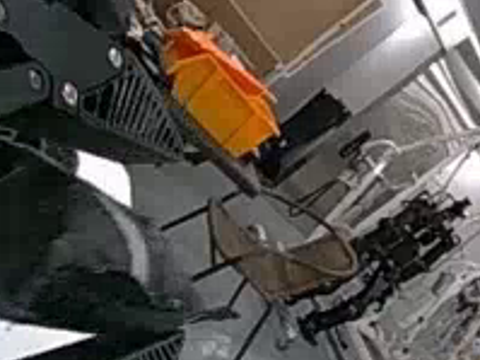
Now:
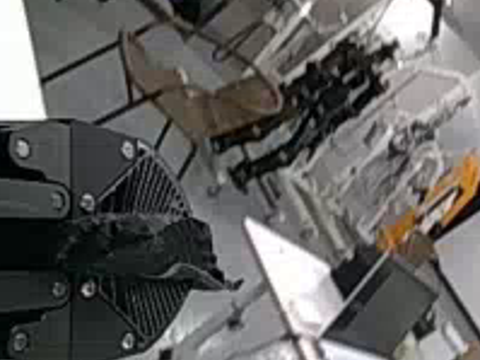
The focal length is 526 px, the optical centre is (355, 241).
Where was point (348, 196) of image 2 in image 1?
[415, 345]
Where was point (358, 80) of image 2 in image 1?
[429, 237]
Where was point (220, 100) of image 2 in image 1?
[297, 264]
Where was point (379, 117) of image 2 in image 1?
[447, 267]
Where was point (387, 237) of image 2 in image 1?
out of view
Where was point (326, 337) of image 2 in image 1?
out of view
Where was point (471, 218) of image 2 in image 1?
out of view
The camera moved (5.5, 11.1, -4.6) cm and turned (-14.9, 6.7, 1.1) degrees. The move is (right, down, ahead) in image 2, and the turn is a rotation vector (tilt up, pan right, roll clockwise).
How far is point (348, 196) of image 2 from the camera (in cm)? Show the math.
Match in image 1: (415, 345)
Lens distortion: small
Without the rotation = (415, 345) rotated by (14.9, -6.7, -1.1) degrees = (353, 206)
Disparity in y = 206 - 196 = 10 px
Pixels from centre = 206 - 241 = -35 px
Depth = (focal length · move down - pixels from centre · move ahead) / disparity = (526 · 11.1 - (-35) · (-4.6)) / 10 = (5838.6 - 161) / 10 = 5677.6 / 10 = 567.8 cm
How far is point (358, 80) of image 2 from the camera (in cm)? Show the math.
Match in image 1: (429, 237)
Lens distortion: small
Without the rotation = (429, 237) rotated by (14.9, -6.7, -1.1) degrees = (367, 96)
Disparity in y = 96 - 80 = 16 px
Pixels from centre = 96 - 241 = -145 px
Depth = (focal length · move down - pixels from centre · move ahead) / disparity = (526 · 11.1 - (-145) · (-4.6)) / 16 = (5838.6 - 667) / 16 = 5171.6 / 16 = 323.2 cm
